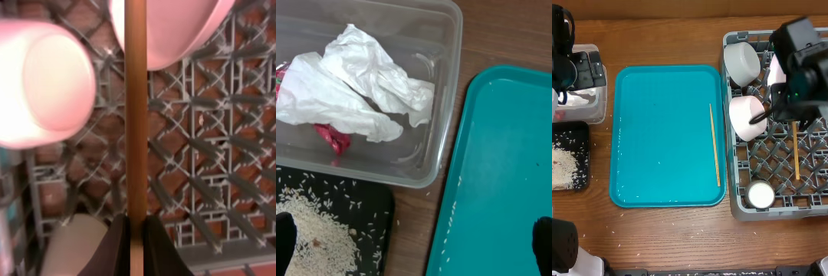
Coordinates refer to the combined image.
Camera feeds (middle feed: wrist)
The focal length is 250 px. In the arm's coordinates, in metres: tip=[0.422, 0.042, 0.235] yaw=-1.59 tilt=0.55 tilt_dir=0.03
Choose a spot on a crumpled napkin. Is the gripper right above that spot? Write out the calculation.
Crumpled napkin: pixel (346, 87)
Going straight down, the gripper lands at: (418, 188)
Offset right in the image ≈ -0.092 m
Offset up in the image ≈ 0.115 m
Image right, in the arm's axes = (cos(yaw), sin(yaw)) = (cos(-1.59), sin(-1.59)) = (-0.019, -1.000)
Image up, in the arm's axes = (-sin(yaw), cos(yaw)) = (1.000, -0.019)
Move = offset right × image right + offset up × image up = -0.092 × (-0.019, -1.000) + 0.115 × (1.000, -0.019) = (0.117, 0.090) m
Target = tip + move = (0.422, 0.042) + (0.117, 0.090) = (0.539, 0.132) m
Length of the move = √(0.117² + 0.090²) = 0.148 m
Lined up (within 0.02 m)? 0.148 ≥ 0.02, so no
